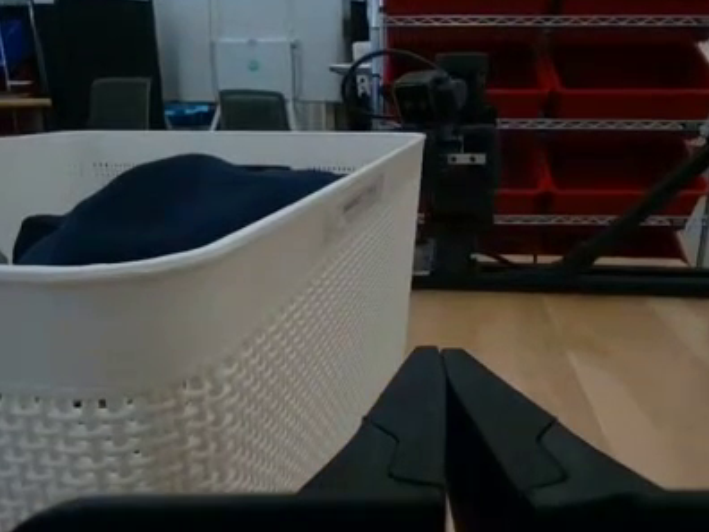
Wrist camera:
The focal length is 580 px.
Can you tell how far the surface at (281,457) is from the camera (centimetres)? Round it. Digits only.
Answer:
19
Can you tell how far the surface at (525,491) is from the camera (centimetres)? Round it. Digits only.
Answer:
6
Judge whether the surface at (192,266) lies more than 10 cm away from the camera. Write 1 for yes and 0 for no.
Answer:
1
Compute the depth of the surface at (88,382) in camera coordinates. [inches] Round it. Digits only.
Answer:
5
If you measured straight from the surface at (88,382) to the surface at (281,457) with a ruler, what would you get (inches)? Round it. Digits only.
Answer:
3
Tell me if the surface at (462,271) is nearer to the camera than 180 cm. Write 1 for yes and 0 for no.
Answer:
1
